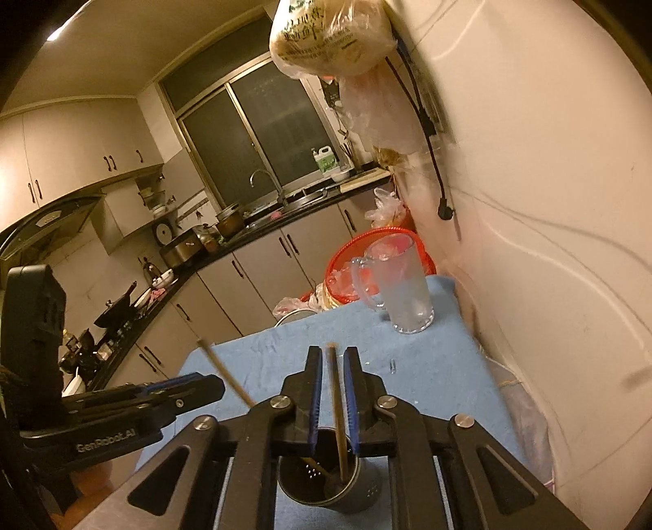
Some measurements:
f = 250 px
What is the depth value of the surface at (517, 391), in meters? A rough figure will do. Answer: 0.35 m, roughly.
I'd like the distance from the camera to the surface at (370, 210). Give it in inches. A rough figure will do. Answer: It's about 47 in away.
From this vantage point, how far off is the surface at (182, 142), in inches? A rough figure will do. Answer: Roughly 62 in.
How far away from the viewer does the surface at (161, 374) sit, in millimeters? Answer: 1043 mm.
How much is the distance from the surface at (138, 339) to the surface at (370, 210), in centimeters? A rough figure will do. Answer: My estimate is 135 cm.
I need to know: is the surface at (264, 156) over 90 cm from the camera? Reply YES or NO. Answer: YES.
